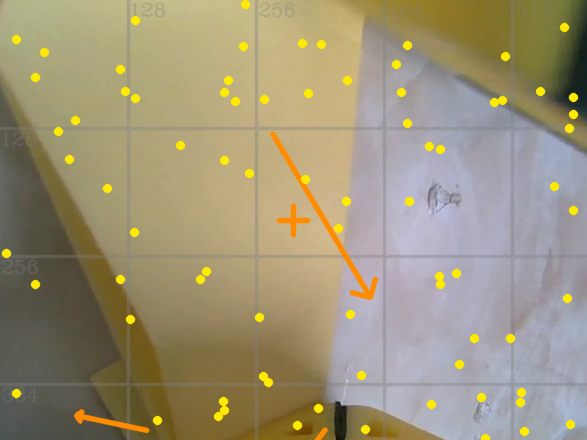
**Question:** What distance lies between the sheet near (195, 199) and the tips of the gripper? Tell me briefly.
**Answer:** roughly 5.3 centimetres

